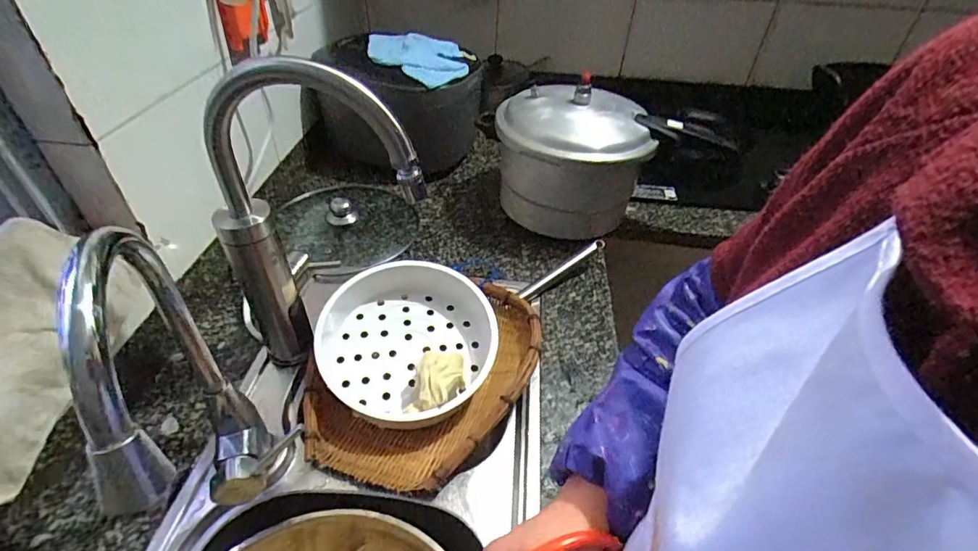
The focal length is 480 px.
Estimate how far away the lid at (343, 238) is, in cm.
84.2
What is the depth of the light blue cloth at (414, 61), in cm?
90.1
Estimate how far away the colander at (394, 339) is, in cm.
62.5
